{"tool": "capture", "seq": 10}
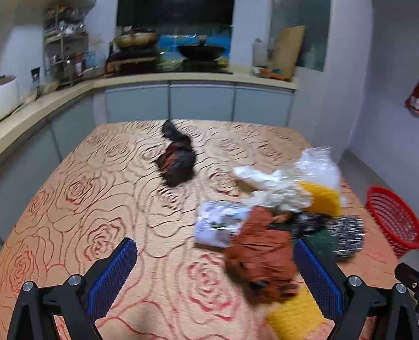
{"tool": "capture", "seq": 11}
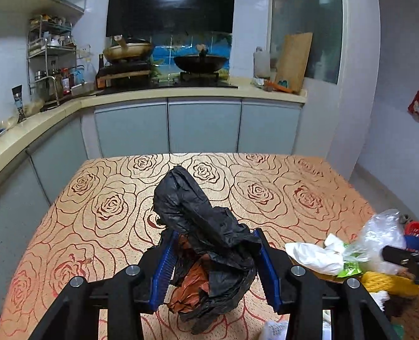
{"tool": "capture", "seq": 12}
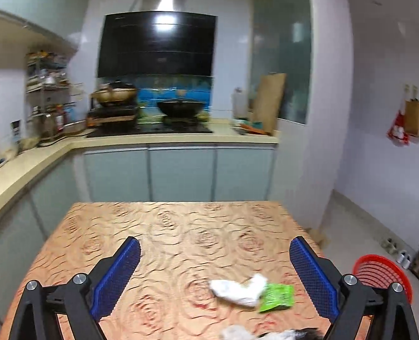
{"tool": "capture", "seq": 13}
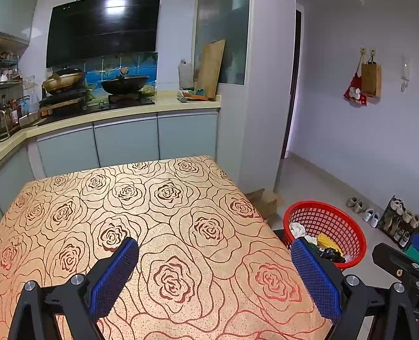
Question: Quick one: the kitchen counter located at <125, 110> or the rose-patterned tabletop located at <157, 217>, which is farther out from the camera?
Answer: The kitchen counter.

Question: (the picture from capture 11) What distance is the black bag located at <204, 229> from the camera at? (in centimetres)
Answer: 9.1 cm.

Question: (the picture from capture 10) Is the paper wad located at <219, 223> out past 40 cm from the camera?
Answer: No.

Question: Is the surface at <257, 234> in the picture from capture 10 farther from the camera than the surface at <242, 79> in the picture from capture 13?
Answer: No.

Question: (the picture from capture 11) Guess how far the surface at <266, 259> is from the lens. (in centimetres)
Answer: 8.2 cm.

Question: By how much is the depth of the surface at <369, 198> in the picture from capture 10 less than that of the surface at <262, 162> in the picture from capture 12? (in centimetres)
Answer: 83.3 cm.

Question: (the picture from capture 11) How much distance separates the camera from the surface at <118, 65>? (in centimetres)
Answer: 82.5 cm.

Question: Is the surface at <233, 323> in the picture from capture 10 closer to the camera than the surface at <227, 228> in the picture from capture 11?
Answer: No.

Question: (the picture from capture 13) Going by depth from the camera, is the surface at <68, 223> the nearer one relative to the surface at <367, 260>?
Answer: Yes.

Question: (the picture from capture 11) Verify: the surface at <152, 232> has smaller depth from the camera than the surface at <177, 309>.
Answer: No.

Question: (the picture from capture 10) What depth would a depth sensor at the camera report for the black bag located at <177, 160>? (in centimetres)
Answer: 29.0 cm.

